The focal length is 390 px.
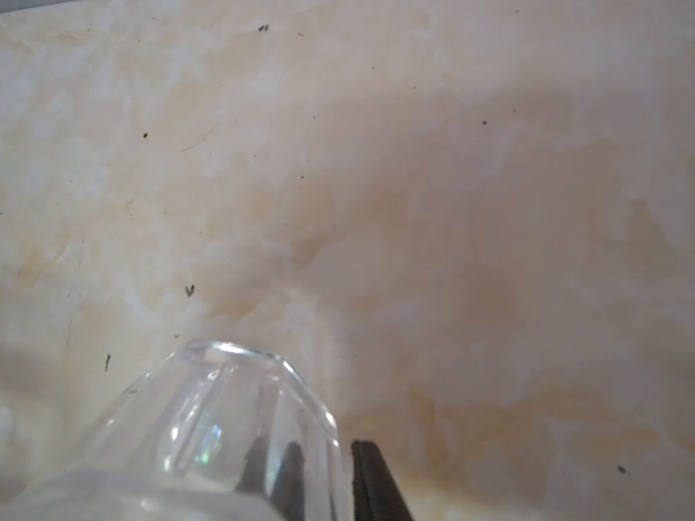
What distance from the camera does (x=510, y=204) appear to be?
0.413ft

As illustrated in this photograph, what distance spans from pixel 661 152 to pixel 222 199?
144mm

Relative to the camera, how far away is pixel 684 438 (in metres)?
0.11

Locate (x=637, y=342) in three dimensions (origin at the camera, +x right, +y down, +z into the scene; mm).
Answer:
(77, 21, 112)

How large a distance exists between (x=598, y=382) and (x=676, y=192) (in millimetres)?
53

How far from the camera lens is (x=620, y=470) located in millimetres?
108

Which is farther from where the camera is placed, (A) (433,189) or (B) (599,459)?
(A) (433,189)

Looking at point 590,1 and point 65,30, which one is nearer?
point 590,1

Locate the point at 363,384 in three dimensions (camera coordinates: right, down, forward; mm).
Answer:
(5, 38, 129)

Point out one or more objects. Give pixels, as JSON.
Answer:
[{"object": "clear faceted tumbler", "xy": [215, 457]}]

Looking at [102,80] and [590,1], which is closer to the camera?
[590,1]

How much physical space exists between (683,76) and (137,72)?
0.686ft

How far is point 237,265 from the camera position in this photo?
5.85 inches

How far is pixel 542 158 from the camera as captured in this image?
0.12 meters

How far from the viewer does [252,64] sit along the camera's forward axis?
0.16 metres

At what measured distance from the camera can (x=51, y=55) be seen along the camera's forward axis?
20.1cm

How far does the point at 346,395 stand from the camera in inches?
5.11

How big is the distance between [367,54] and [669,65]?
0.301 ft
